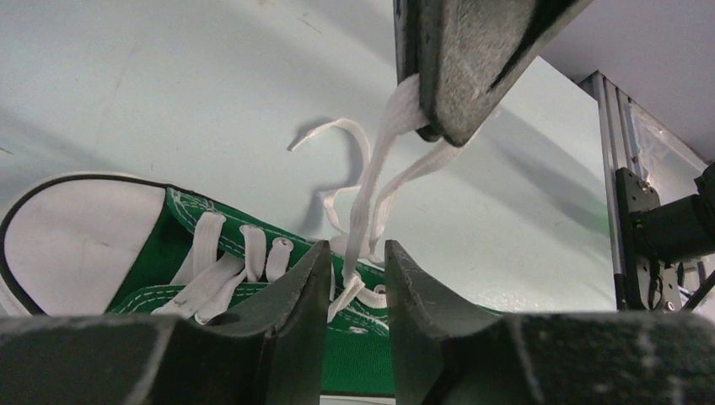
Looking at this frame, should the TCP go left to align with the sneaker? True or false?
True

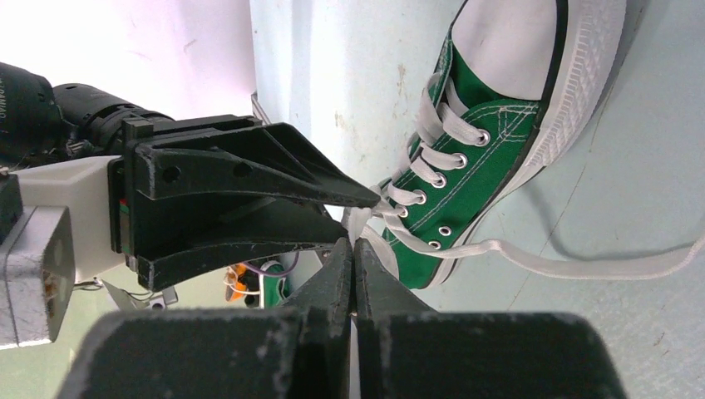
Looking at this frame, should the TCP go left to align with the shoe located at (512,91)? True or false?
False

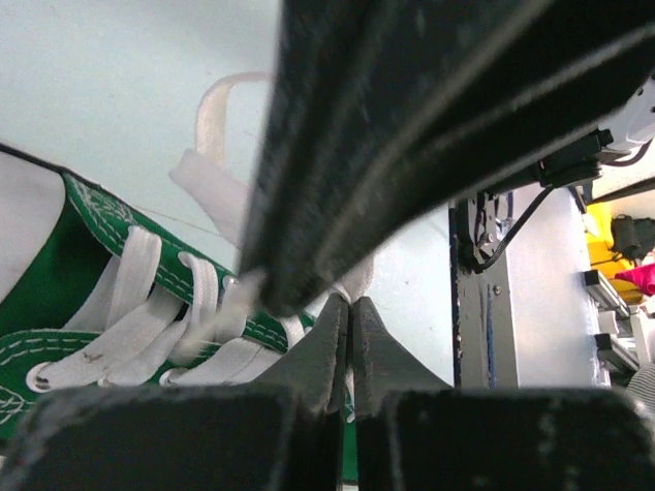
Looking at this frame, should the TCP go left to align with the sneaker? True or false?
True

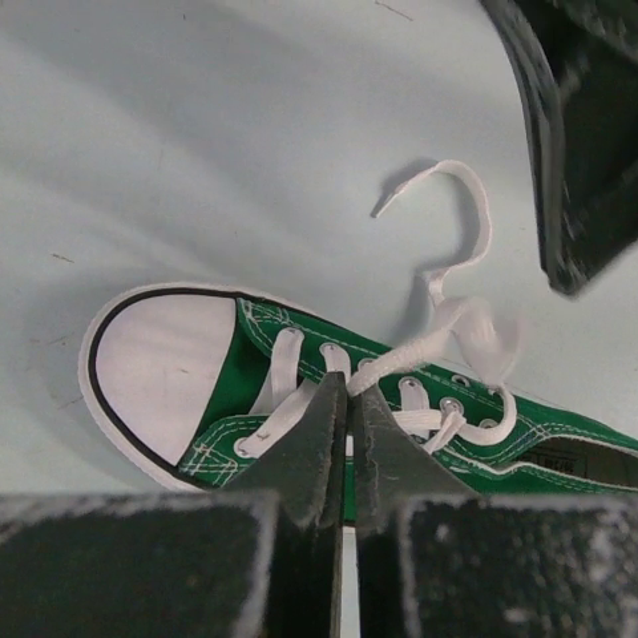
Looking at this frame, should the TCP go left to align with the shoe? True or false?
True

